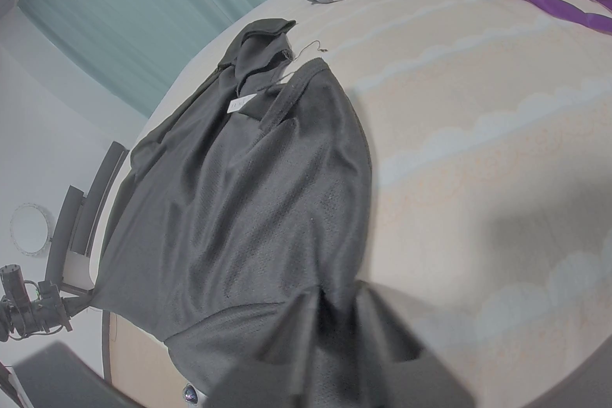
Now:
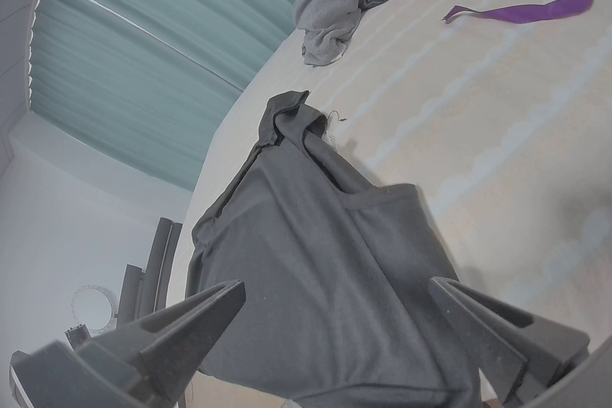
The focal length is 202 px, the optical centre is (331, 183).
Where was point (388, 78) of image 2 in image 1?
[391, 20]
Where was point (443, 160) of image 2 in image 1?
[437, 108]
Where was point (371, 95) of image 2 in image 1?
[366, 32]
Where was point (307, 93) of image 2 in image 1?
[293, 23]
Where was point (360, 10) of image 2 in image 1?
out of view
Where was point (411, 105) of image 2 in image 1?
[411, 46]
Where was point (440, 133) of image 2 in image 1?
[440, 79]
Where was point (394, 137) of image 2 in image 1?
[379, 72]
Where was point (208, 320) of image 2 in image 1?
on the gripper
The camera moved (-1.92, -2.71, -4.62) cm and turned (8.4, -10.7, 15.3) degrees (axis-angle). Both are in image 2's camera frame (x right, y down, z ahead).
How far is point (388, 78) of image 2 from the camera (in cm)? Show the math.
Match in image 1: (391, 20)
Lens distortion: too large to triangulate
Estimated depth ≈ 22.7 cm
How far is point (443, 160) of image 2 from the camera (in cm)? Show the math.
Match in image 1: (437, 108)
Lens distortion: too large to triangulate
Estimated depth ≈ 14.2 cm
